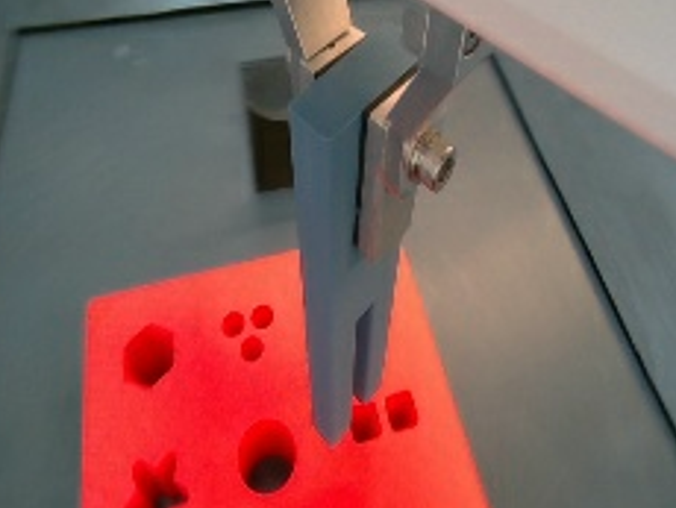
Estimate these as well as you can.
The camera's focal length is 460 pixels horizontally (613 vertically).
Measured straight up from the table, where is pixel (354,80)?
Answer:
9.6 inches.
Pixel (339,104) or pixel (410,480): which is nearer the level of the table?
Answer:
Pixel (410,480).
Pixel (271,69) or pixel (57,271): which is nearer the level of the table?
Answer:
Pixel (57,271).
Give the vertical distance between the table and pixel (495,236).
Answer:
0.0 inches.
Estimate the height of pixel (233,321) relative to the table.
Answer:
1.7 inches.
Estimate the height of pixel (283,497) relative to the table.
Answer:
2.0 inches.
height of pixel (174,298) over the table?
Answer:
2.0 inches.
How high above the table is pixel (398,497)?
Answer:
1.9 inches.
